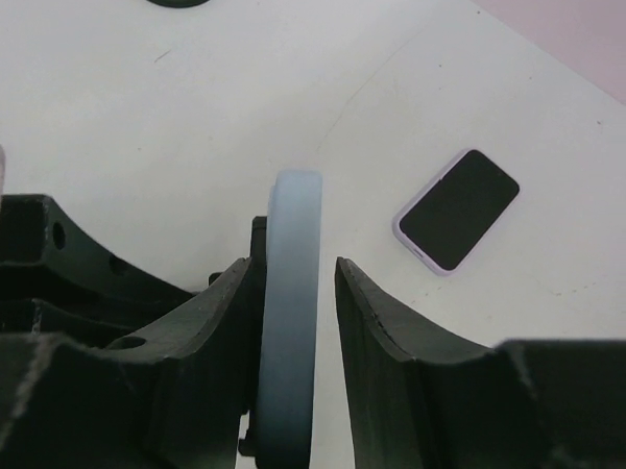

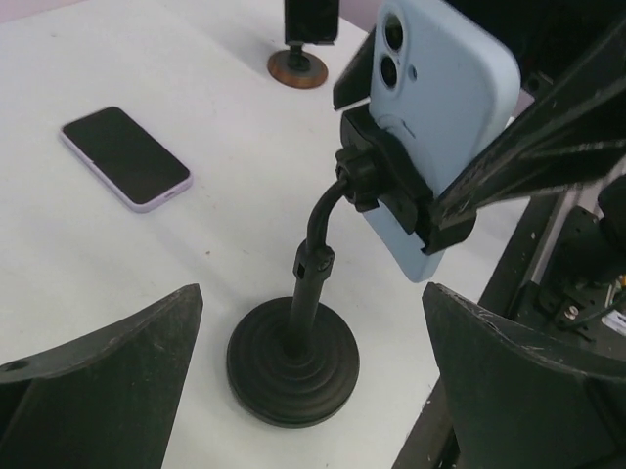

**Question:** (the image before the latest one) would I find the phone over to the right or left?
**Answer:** right

